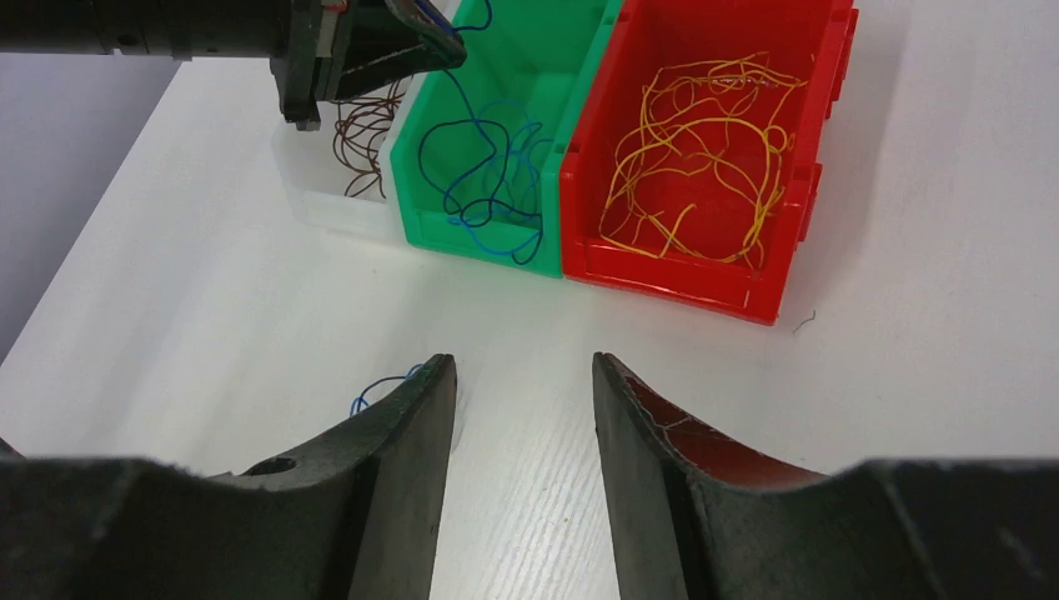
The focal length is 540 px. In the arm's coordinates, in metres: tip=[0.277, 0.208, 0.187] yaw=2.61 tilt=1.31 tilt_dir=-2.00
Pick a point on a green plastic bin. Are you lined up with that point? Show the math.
Green plastic bin: at (535, 56)
Going straight down, the gripper lands at: (644, 448)
Offset right in the picture ≈ -0.052 m
Offset up in the picture ≈ 0.287 m
Picture right, in the arm's axes = (cos(yaw), sin(yaw)) = (cos(2.61), sin(2.61)) = (-0.862, 0.507)
Picture up, in the arm's axes = (-sin(yaw), cos(yaw)) = (-0.507, -0.862)
Move = offset right * picture right + offset up * picture up = -0.052 * (-0.862, 0.507) + 0.287 * (-0.507, -0.862) = (-0.101, -0.274) m
New position = tip + move = (0.277, 0.208) + (-0.101, -0.274) = (0.176, -0.066) m
Length of the move = sqrt((-0.101)^2 + (-0.274)^2) = 0.292 m
Lined up (within 0.02 m)? 0.292 >= 0.02, so no
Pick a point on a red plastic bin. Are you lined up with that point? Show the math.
Red plastic bin: at (674, 31)
Going straight down, the gripper lands at: (644, 448)
Offset right in the picture ≈ 0.050 m
Offset up in the picture ≈ 0.242 m
Picture right, in the arm's axes = (cos(yaw), sin(yaw)) = (cos(2.61), sin(2.61)) = (-0.862, 0.507)
Picture up, in the arm's axes = (-sin(yaw), cos(yaw)) = (-0.507, -0.862)
Move = offset right * picture right + offset up * picture up = 0.050 * (-0.862, 0.507) + 0.242 * (-0.507, -0.862) = (-0.166, -0.183) m
New position = tip + move = (0.277, 0.208) + (-0.166, -0.183) = (0.111, 0.025) m
Length of the move = sqrt((-0.166)^2 + (-0.183)^2) = 0.247 m
Lined up (within 0.02 m)? 0.247 >= 0.02, so no
